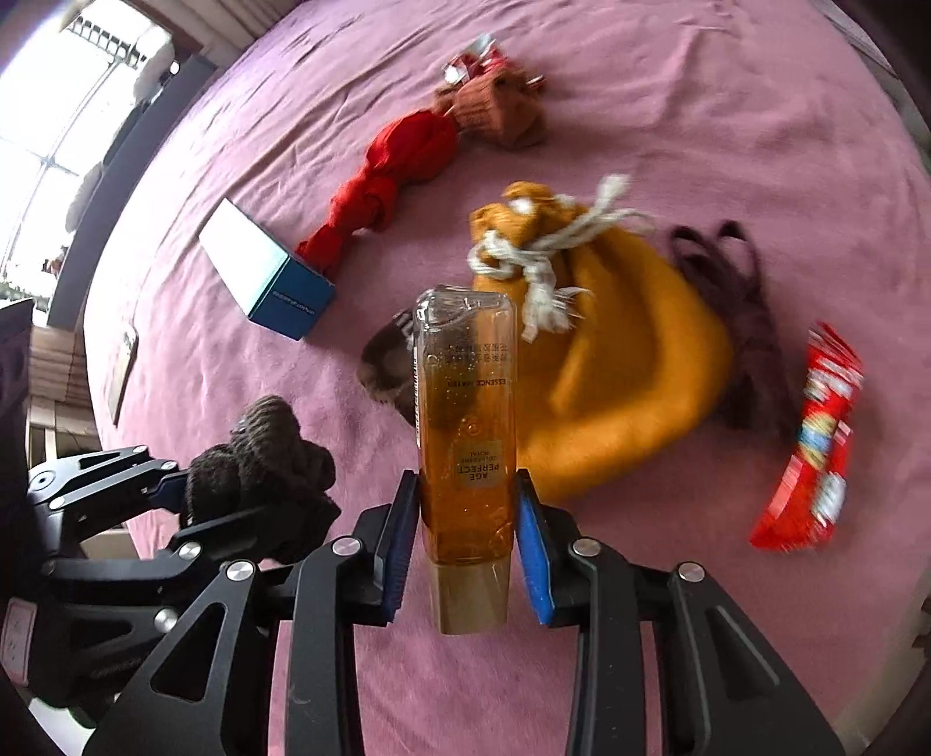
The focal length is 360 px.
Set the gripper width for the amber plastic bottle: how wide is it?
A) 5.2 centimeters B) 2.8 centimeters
B
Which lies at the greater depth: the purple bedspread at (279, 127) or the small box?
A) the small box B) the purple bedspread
B
